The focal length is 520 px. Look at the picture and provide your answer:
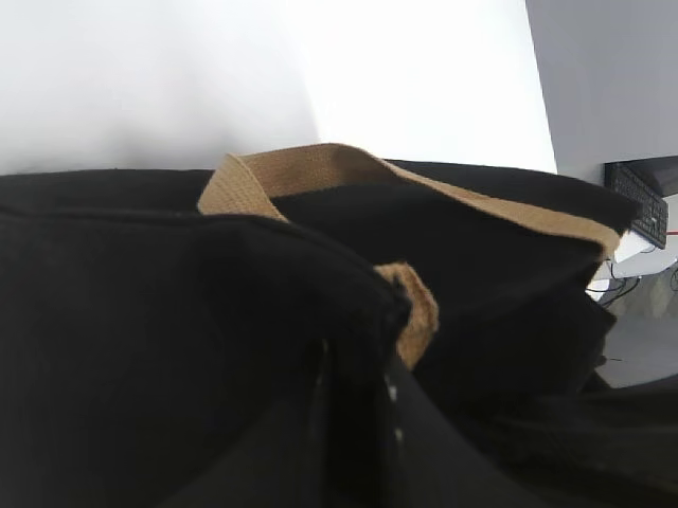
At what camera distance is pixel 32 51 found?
0.754 ft

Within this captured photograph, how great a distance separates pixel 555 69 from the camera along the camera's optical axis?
856mm

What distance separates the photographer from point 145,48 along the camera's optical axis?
0.863 feet

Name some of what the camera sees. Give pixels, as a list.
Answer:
- keyboard (640, 202)

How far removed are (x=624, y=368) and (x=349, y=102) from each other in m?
1.399

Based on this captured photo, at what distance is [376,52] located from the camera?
0.372 metres

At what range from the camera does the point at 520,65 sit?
0.513 metres

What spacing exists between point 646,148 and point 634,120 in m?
0.061

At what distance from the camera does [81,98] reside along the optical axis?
0.243 meters

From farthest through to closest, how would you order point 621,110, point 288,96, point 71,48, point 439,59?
1. point 621,110
2. point 439,59
3. point 288,96
4. point 71,48

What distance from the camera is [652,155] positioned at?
34.91 inches

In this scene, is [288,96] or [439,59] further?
[439,59]

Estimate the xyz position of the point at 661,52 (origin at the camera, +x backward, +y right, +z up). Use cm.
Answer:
(-76.7, 46.9, 27.4)

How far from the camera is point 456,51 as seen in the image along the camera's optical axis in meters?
0.435

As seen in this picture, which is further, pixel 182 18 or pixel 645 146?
pixel 645 146

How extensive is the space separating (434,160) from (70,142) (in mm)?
265

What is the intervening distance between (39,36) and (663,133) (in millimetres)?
903

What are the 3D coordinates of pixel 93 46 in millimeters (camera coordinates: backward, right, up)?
(-247, -116, 91)
